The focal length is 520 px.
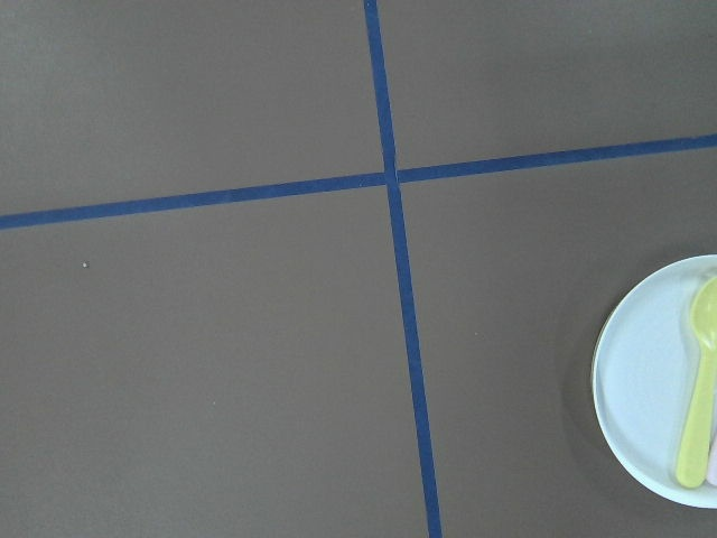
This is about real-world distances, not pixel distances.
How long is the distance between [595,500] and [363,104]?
341 millimetres

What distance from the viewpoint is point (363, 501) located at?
15.09 inches

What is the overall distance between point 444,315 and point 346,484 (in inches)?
5.65

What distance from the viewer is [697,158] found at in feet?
1.276

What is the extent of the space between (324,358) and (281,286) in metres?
0.061

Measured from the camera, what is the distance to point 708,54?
38.8 centimetres

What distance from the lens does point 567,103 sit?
384 millimetres

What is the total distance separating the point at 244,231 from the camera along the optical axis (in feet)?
1.235

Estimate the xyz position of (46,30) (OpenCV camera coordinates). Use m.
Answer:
(-0.222, -0.171, 0.368)

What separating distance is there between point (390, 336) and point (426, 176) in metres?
0.120

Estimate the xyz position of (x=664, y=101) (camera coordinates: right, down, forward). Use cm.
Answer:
(22.8, -12.7, 38.7)

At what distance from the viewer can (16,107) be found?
14.49 inches

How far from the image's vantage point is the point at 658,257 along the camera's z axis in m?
0.390

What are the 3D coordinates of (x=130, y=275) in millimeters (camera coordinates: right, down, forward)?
(-164, 2, 374)

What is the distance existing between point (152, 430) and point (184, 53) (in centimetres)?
27.2

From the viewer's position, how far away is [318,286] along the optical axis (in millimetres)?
379

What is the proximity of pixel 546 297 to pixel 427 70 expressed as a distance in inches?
7.42

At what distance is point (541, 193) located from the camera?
38.5 cm
